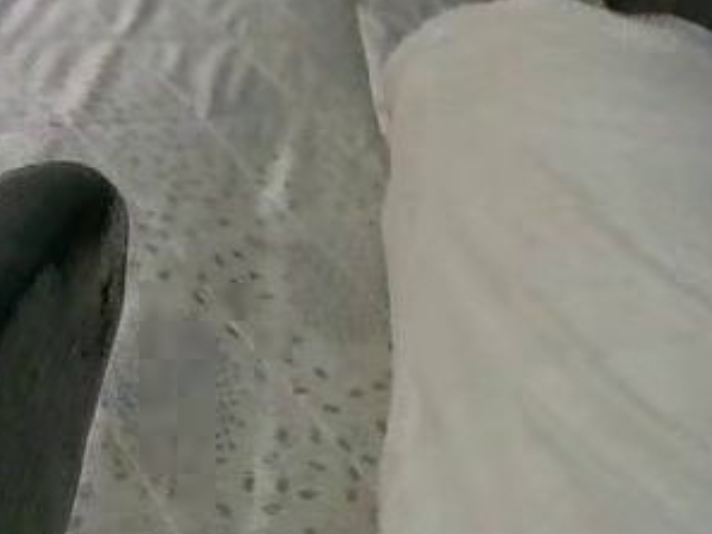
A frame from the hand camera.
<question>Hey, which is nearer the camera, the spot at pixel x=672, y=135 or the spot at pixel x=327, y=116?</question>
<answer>spot at pixel x=672, y=135</answer>
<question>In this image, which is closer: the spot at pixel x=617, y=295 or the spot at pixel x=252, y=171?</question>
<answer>spot at pixel x=617, y=295</answer>
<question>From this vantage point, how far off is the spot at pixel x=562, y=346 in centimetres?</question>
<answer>34.1</answer>
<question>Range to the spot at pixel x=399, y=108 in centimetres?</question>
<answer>62.0</answer>
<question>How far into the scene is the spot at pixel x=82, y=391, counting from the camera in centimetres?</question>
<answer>9.3</answer>
